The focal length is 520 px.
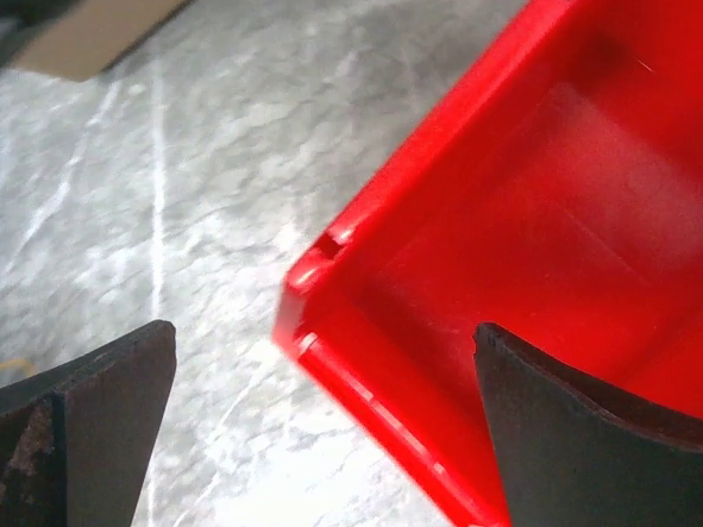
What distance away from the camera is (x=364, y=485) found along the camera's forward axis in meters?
0.23

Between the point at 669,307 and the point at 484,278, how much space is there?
6.7cm

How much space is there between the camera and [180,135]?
245 millimetres

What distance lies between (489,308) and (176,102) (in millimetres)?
172

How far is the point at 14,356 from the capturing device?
28.3cm

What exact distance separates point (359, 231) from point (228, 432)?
15.3 centimetres

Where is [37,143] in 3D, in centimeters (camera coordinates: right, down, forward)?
(-16.6, -6.4, 26.8)

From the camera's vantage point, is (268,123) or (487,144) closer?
(487,144)

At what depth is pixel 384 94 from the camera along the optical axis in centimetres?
21.7

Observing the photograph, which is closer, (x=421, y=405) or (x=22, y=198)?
(x=421, y=405)

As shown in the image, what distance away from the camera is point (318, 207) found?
229mm

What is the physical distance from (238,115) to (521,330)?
0.509 feet

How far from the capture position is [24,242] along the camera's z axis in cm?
27.5

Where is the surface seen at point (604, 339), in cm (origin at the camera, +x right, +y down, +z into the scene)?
(9.8, 2.9, 20.0)

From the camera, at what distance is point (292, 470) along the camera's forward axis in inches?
9.52

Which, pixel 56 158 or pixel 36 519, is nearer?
pixel 36 519

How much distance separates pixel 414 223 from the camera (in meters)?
0.19

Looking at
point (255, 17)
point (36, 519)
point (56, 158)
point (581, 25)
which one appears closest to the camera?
point (36, 519)

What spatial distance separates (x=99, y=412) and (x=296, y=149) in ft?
0.51

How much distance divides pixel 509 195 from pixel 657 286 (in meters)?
0.06

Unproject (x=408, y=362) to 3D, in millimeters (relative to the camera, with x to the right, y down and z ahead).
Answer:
(24, 42, 221)

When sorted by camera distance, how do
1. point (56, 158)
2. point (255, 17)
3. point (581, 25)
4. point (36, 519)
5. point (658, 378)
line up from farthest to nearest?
point (56, 158) → point (255, 17) → point (658, 378) → point (581, 25) → point (36, 519)

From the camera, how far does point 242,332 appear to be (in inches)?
9.59
